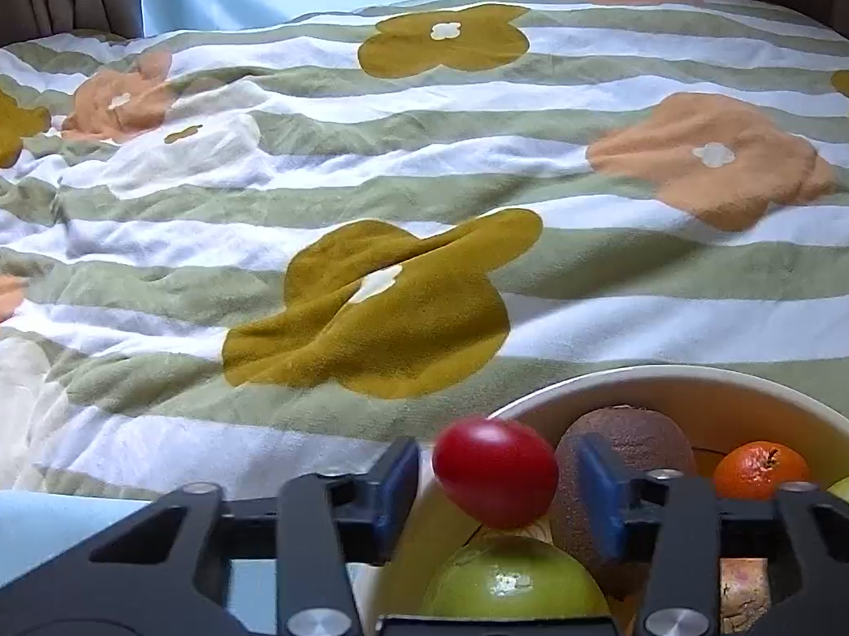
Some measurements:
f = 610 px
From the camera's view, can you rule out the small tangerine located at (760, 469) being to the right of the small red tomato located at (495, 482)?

No

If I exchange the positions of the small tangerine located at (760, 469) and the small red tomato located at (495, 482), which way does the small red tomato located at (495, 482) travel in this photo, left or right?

Right

